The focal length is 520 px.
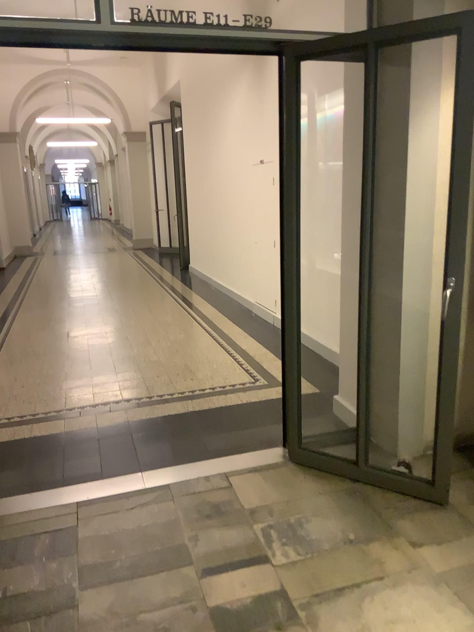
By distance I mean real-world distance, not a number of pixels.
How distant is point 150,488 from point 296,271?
53.3 inches

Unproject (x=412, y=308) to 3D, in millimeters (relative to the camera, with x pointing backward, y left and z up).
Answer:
(-2699, -908, 2)

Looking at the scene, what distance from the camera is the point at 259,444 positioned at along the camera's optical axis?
3076mm

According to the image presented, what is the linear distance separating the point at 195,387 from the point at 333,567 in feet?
6.99

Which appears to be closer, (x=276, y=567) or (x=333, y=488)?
(x=276, y=567)

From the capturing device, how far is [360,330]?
8.28 feet

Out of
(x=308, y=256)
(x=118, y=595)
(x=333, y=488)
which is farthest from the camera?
(x=308, y=256)

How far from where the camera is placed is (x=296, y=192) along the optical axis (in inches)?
104

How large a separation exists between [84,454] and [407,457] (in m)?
1.79

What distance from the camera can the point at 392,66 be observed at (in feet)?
7.96

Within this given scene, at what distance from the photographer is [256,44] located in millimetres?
2457

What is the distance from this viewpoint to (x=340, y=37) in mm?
2256

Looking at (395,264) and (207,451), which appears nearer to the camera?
(395,264)

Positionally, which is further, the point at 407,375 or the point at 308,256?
the point at 308,256

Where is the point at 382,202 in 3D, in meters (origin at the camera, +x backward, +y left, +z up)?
(-2.58, -0.72, 0.53)

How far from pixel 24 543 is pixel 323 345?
293 cm

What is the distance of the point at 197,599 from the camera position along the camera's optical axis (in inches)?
76.3

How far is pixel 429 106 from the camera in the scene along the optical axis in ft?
8.00

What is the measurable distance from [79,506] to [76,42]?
83.5 inches

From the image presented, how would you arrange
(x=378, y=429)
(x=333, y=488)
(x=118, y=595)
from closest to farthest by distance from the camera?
(x=118, y=595) < (x=333, y=488) < (x=378, y=429)

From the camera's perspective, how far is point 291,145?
8.34 ft

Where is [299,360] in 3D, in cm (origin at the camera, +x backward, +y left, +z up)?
(-296, -35, -29)

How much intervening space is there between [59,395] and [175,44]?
2644 millimetres
